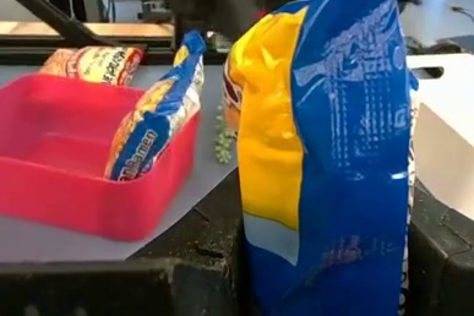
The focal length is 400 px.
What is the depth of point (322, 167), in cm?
6.1
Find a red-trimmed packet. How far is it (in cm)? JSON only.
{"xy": [92, 64], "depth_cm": 46.5}
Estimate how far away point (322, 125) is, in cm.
6.1
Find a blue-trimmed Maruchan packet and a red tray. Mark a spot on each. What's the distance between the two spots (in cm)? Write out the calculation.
Blue-trimmed Maruchan packet: pixel (168, 103), depth ≈ 26.1 cm
Red tray: pixel (45, 169), depth ≈ 27.2 cm
Offset across the image ≈ 9.8 cm
Depth offset = 27.2 - 26.1 = 1.1 cm
Straight-line distance = sqrt(offset across the image^2 + depth offset^2) = sqrt(9.8^2 + 1.1^2) = 9.9 cm
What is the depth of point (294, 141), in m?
0.063
